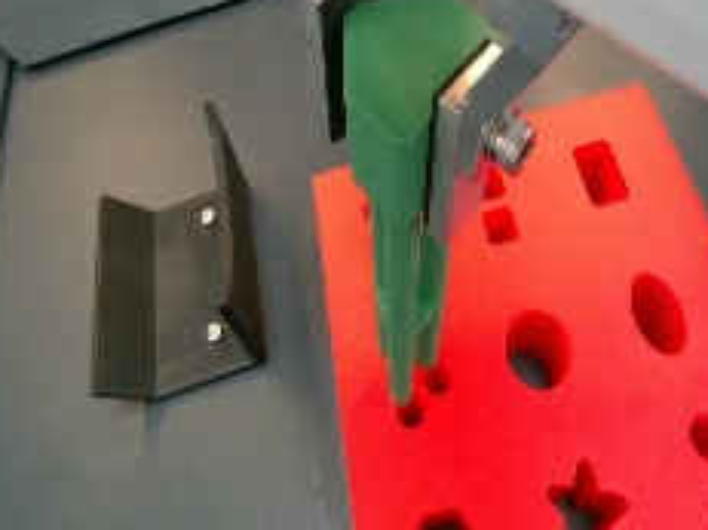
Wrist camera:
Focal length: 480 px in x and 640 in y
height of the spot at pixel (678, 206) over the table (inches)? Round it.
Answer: 2 inches.
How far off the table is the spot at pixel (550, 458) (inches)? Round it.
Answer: 2 inches.
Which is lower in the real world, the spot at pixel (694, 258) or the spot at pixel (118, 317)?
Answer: The spot at pixel (118, 317).
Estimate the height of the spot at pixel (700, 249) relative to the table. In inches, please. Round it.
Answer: 2 inches.
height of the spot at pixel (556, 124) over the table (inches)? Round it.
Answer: 2 inches.
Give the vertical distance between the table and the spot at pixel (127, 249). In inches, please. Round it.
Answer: 1 inch.
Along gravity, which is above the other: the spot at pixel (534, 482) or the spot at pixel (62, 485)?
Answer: The spot at pixel (534, 482).
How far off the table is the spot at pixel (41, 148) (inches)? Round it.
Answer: 0 inches.
